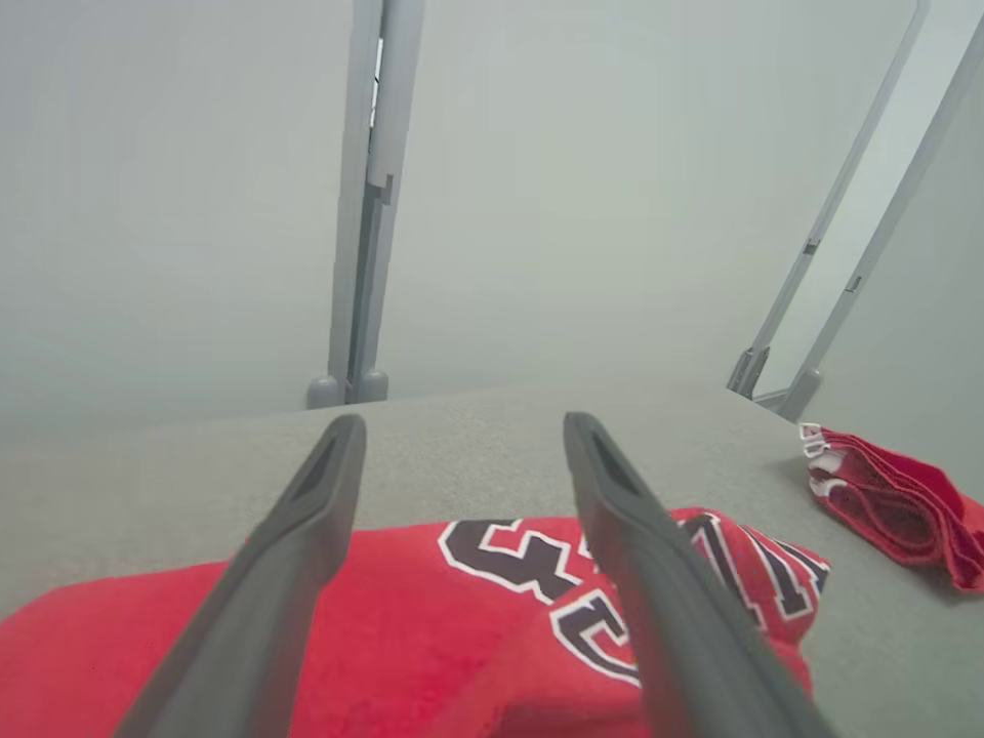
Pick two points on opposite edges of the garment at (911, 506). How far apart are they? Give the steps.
Actual size: about 6.9 cm
Endpoints: (880, 549), (940, 469)
Size in pixels = sqrt((940 - 880)^2 + (549 - 469)^2) = 100 px
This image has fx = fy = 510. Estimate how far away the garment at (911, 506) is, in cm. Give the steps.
Depth = focal length * actual size / size in pixels = 510 * 6.9 / 100 = 35.2 cm
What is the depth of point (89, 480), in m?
0.28
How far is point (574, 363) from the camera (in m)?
0.92
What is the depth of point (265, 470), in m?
0.31
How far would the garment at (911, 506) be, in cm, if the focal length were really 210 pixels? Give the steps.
Depth = focal length * actual size / size in pixels = 210 * 6.9 / 100 = 14.5 cm
